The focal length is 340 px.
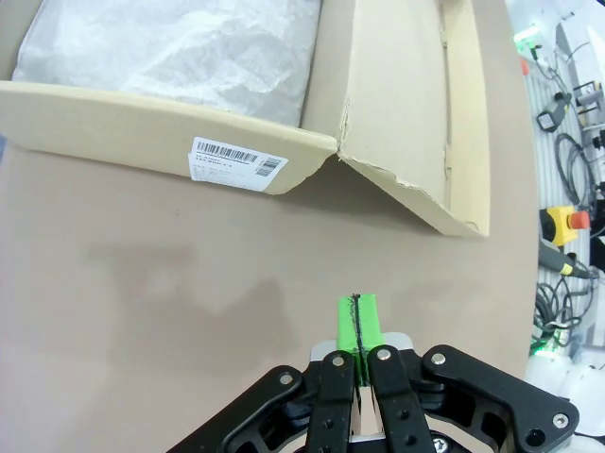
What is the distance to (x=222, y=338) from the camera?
0.248m

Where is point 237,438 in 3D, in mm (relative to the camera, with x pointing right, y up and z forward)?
(-18, -56, 81)

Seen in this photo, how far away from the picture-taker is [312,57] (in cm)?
23.4

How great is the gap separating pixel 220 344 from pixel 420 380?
7.27 inches

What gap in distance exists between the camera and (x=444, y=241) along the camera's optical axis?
0.331 meters

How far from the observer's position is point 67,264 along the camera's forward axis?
0.211 m

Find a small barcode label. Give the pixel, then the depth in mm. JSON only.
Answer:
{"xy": [238, 162], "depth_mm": 184}

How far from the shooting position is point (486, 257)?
353mm

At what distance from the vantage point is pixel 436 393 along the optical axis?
9.4cm

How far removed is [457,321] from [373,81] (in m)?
0.262

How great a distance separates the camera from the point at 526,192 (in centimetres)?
39.4

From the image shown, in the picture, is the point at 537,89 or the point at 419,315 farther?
the point at 537,89

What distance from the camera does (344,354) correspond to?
0.110 meters

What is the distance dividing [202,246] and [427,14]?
0.353 m

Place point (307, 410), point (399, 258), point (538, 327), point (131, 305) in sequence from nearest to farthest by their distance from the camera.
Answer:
point (307, 410) < point (131, 305) < point (399, 258) < point (538, 327)

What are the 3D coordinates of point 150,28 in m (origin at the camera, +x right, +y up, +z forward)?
(-0.094, 0.126, 0.171)

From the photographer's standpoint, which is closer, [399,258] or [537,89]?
[399,258]

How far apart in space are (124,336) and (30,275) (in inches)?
3.49
